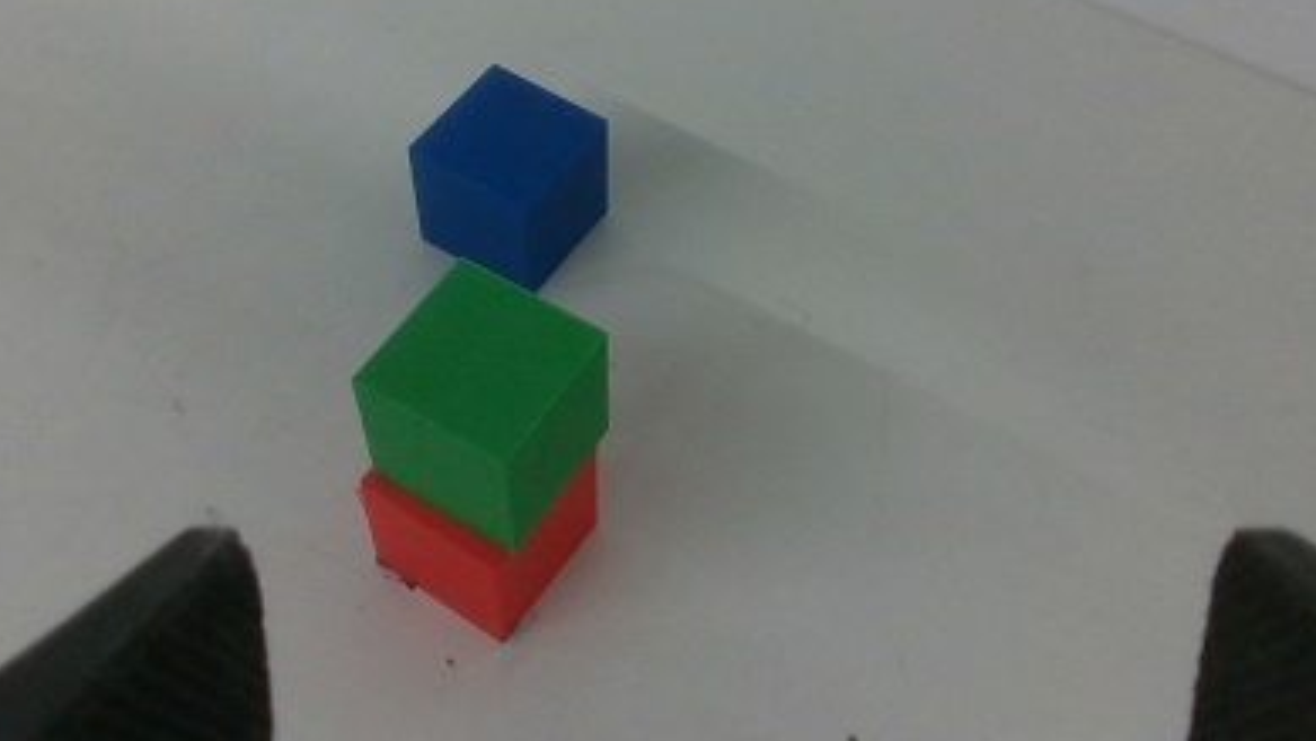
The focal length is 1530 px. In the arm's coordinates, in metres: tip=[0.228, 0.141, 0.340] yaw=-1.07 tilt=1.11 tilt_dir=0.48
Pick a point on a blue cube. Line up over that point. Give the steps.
Blue cube: at (509, 153)
Where the gripper would land: below the image
Error right in the image ≈ -0.046 m
Error up in the image ≈ 0.328 m
Image right, in the arm's axes = (cos(yaw), sin(yaw)) = (cos(-1.07), sin(-1.07)) = (0.480, -0.877)
Image up, in the arm's axes = (-sin(yaw), cos(yaw)) = (0.877, 0.480)
Move = error right × image right + error up × image up = -0.046 × (0.480, -0.877) + 0.328 × (0.877, 0.480) = (0.266, 0.198) m
Goal = tip + move = (0.228, 0.141) + (0.266, 0.198) = (0.494, 0.339) m
Distance to move = √(0.266² + 0.198²) = 0.332 m
Already lined up (within 0.02 m)? 0.332 ≥ 0.02, so no
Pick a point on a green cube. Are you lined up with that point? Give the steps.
Green cube: at (482, 387)
Where the gripper would land: below the image
Error right in the image ≈ -0.043 m
Error up in the image ≈ 0.192 m
Image right, in the arm's axes = (cos(yaw), sin(yaw)) = (cos(-1.07), sin(-1.07)) = (0.480, -0.877)
Image up, in the arm's axes = (-sin(yaw), cos(yaw)) = (0.877, 0.480)
Move = error right × image right + error up × image up = -0.043 × (0.480, -0.877) + 0.192 × (0.877, 0.480) = (0.148, 0.130) m
Goal = tip + move = (0.228, 0.141) + (0.148, 0.130) = (0.376, 0.271) m
Distance to move = √(0.148² + 0.130²) = 0.197 m
Lined up (within 0.02 m)? 0.197 ≥ 0.02, so no
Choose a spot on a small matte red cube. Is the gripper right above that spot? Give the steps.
Small matte red cube: at (488, 580)
Where the gripper would land: below the image
Error right in the image ≈ -0.042 m
Error up in the image ≈ 0.175 m
Image right, in the arm's axes = (cos(yaw), sin(yaw)) = (cos(-1.07), sin(-1.07)) = (0.480, -0.877)
Image up, in the arm's axes = (-sin(yaw), cos(yaw)) = (0.877, 0.480)
Move = error right × image right + error up × image up = -0.042 × (0.480, -0.877) + 0.175 × (0.877, 0.480) = (0.133, 0.121) m
Goal = tip + move = (0.228, 0.141) + (0.133, 0.121) = (0.361, 0.262) m
Distance to move = √(0.133² + 0.121²) = 0.180 m
Lined up (within 0.02 m)? 0.180 ≥ 0.02, so no
